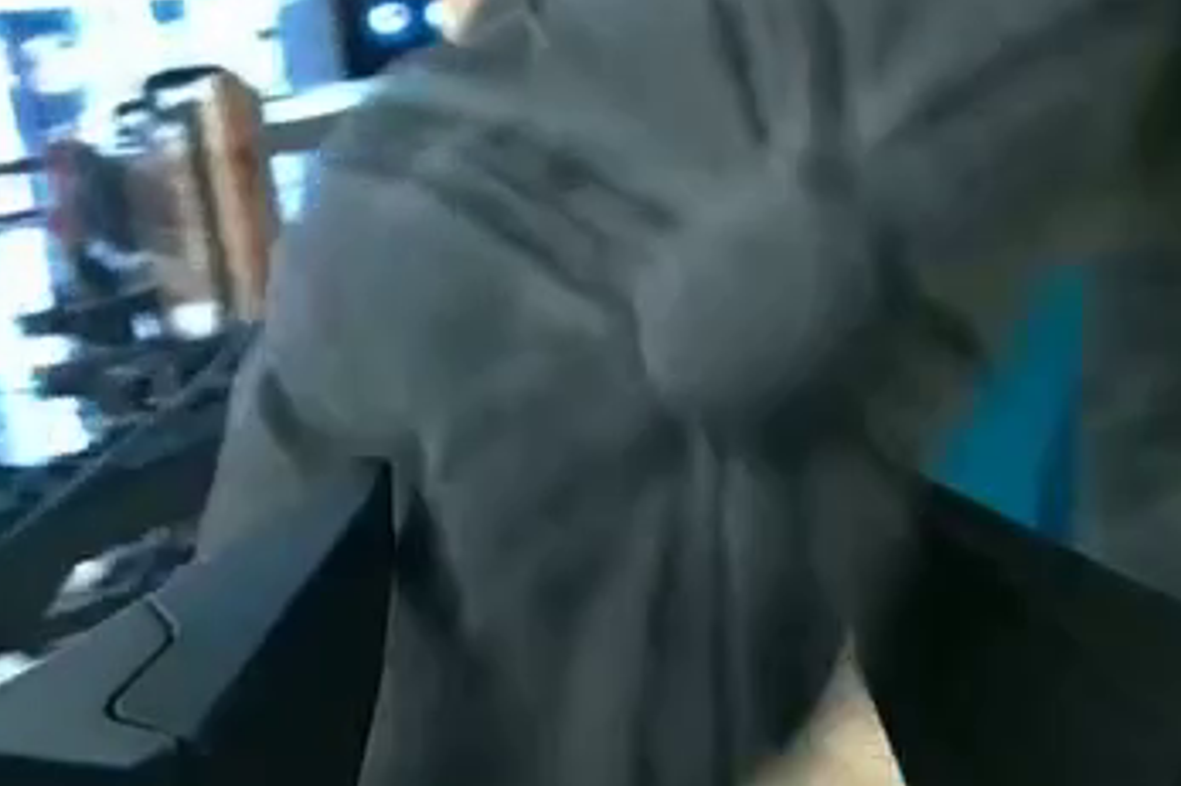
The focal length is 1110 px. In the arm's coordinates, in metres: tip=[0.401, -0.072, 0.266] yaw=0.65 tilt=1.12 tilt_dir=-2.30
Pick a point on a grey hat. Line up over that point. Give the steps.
Grey hat: pixel (709, 369)
Where the gripper would land: (643, 525)
Offset right in the picture: about 0.008 m
Offset up in the picture: about 0.022 m
Picture right, in the arm's axes = (cos(yaw), sin(yaw)) = (cos(0.65), sin(0.65)) = (0.796, 0.605)
Picture up, in the arm's axes = (-sin(yaw), cos(yaw)) = (-0.605, 0.796)
Move = offset right * picture right + offset up * picture up = 0.008 * (0.796, 0.605) + 0.022 * (-0.605, 0.796) = (-0.007, 0.022) m
Target = tip + move = (0.401, -0.072) + (-0.007, 0.022) = (0.394, -0.050) m
Length of the move = sqrt((-0.007)^2 + 0.022^2) = 0.023 m
Lined up already (within 0.02 m)? 0.023 >= 0.02, so no
